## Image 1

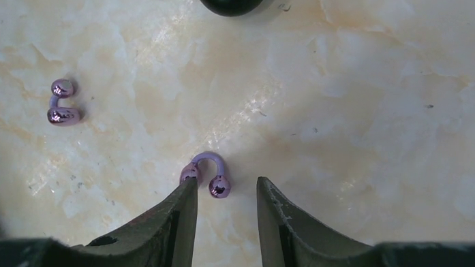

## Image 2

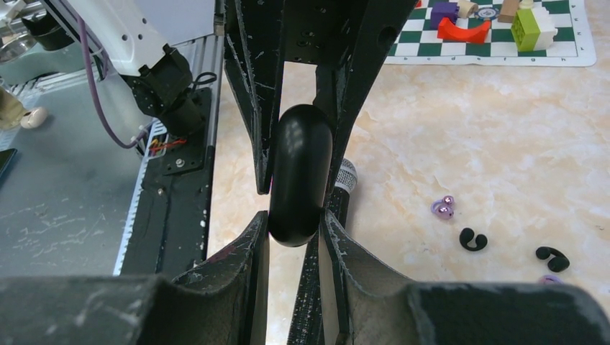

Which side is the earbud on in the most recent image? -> right
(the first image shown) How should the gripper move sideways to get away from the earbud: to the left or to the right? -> right
